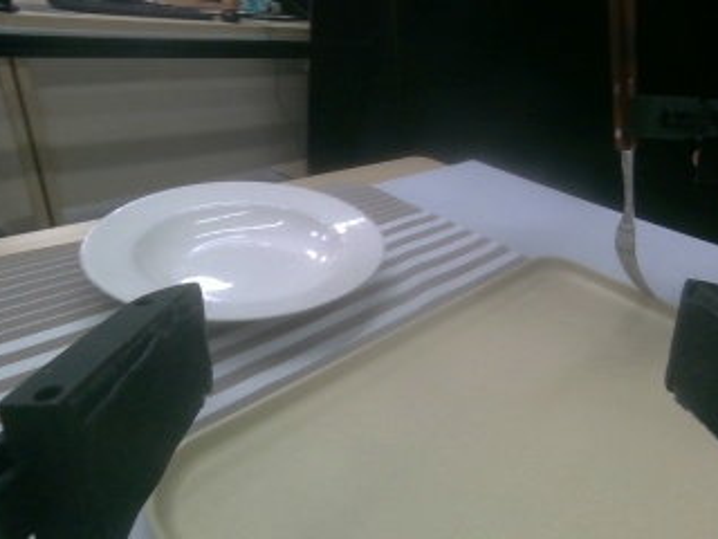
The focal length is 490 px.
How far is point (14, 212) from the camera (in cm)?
128.2
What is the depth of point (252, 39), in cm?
116.9
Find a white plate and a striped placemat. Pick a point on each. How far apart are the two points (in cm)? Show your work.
White plate: at (277, 248), depth ≈ 41.4 cm
Striped placemat: at (3, 308), depth ≈ 31.7 cm
Gap in the image plane ≈ 16.5 cm
Depth gap = 41.4 − 31.7 = 9.7 cm
Distance = √(gap in the image plane² + depth gap²) = √(16.5² + 9.7²) = 19.1 cm
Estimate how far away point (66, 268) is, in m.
0.363
